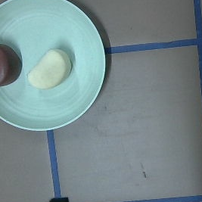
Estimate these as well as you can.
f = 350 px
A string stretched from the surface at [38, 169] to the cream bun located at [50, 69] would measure 17 centimeters.
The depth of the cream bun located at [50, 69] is 51 centimeters.
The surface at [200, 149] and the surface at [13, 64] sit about 31 centimeters from each other.
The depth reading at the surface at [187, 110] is 52 centimeters.
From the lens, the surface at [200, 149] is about 53 centimeters away.
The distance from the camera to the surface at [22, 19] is 54 centimeters.
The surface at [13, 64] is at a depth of 53 centimeters.
